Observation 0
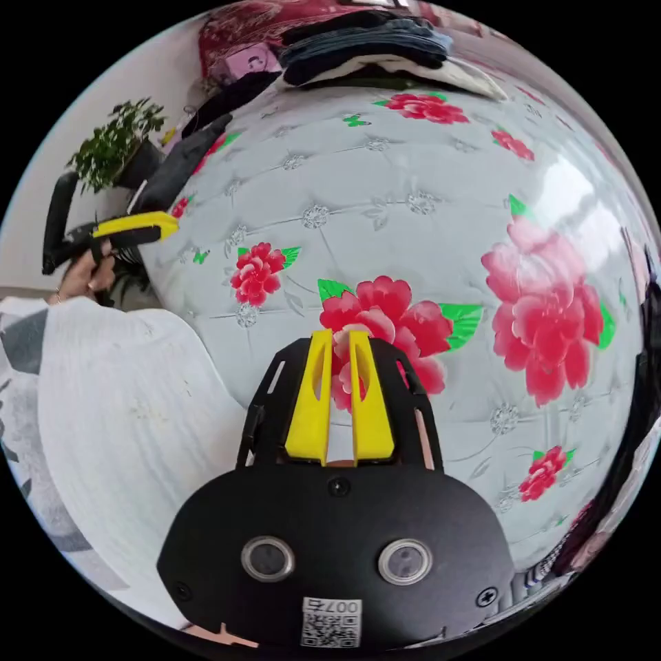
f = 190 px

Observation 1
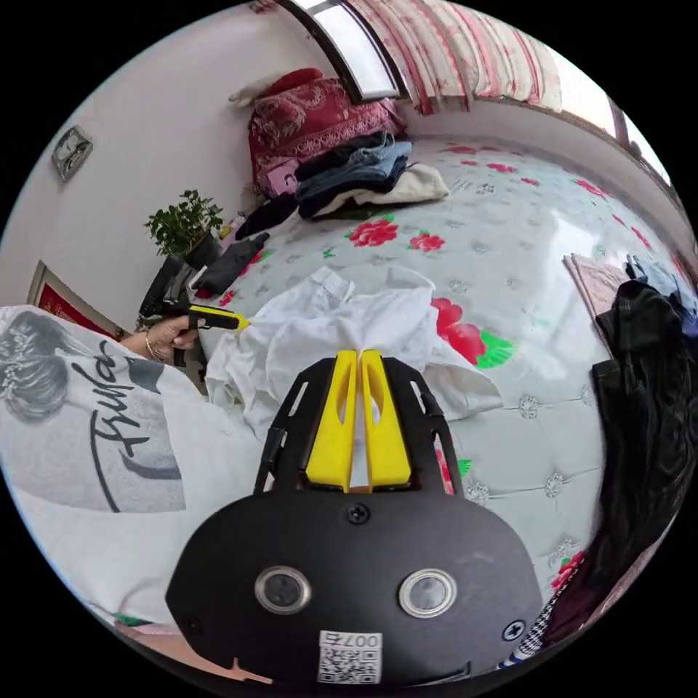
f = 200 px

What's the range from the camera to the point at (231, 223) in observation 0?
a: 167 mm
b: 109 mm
a
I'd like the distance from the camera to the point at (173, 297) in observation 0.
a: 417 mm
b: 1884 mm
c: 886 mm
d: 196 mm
d
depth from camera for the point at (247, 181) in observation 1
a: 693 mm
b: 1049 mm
b
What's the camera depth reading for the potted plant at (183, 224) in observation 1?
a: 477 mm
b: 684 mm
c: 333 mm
b
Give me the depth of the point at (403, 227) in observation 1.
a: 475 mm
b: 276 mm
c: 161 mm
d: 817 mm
a
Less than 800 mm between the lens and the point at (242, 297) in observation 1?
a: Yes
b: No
a
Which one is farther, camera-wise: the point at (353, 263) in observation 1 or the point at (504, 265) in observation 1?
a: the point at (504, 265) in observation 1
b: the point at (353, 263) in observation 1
b
